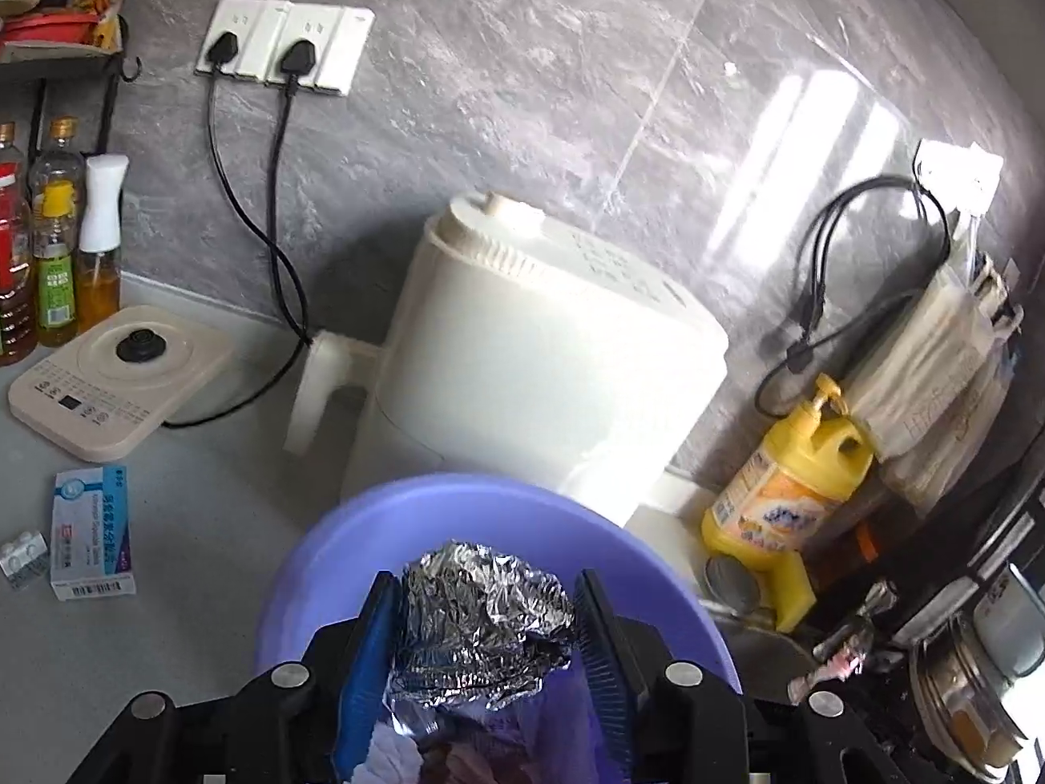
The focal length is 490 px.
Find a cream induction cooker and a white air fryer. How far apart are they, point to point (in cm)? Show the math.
Cream induction cooker: at (117, 381), depth ≈ 36.4 cm
White air fryer: at (540, 356), depth ≈ 24.2 cm
Difference in the image plane ≈ 37.1 cm
Depth difference = 36.4 − 24.2 = 12.2 cm
Total distance = √(difference in the image plane² + depth difference²) = √(37.1² + 12.2²) = 39.1 cm
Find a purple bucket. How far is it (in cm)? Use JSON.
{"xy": [437, 504], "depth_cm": 21.6}
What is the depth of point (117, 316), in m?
0.431
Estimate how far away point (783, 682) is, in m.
0.490
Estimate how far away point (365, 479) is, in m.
0.328
